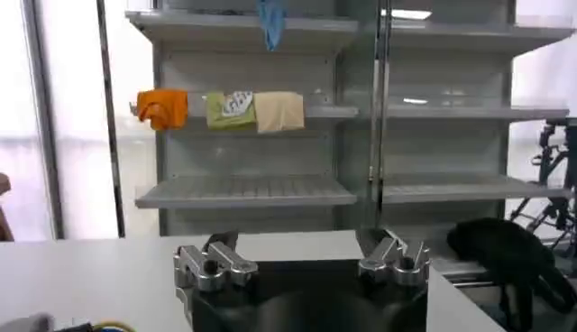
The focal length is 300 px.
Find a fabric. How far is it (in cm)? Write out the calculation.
Pixel: (160, 103)
Edges: (137, 109), (187, 109)
Size in pixels = 187 − 137 = 50 px
True size ≈ 19.0 cm
Distance from the camera = focal length × true size / size in pixels = 300 × 19.0 / 50 = 114.0 cm
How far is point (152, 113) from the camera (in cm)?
112.2
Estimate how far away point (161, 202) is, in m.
1.18
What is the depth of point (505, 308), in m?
1.26
